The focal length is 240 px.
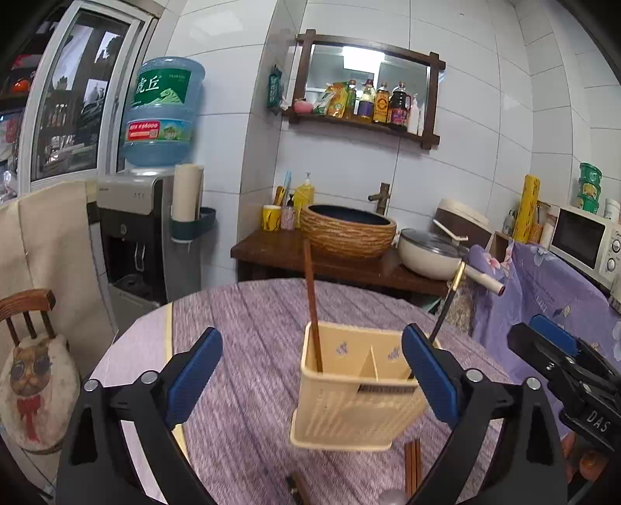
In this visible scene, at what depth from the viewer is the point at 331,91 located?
88.8 cm

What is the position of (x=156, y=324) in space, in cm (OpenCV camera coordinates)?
(-28.7, 11.8, 36.5)

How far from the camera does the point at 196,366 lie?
0.261 feet

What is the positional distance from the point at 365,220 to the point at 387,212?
19.0cm

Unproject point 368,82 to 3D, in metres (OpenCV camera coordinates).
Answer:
(0.264, -0.822, 0.850)

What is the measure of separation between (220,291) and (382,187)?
2.704 ft

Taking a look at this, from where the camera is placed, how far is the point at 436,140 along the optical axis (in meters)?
0.92

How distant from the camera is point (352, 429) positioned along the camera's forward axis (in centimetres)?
20.1

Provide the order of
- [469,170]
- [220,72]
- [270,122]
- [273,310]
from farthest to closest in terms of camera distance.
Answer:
[469,170] > [270,122] > [220,72] > [273,310]

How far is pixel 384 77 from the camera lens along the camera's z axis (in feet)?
2.88

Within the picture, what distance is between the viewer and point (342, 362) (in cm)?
24.0

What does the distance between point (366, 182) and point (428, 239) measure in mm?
452

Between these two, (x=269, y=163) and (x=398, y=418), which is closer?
(x=398, y=418)

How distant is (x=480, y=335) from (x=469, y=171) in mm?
832

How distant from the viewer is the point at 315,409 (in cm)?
18.5

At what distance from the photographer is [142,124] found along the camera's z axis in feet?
1.62

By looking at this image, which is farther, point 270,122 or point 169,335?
point 270,122

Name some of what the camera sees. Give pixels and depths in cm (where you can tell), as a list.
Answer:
- cream pot (431,253): 71.2 cm
- cat cushion (31,373)
- water dispenser (155,218)
- woven basin (347,231): 75.6 cm
- brown wooden-handled utensil (313,299): 21.8 cm
- round table (248,350): 37.0 cm
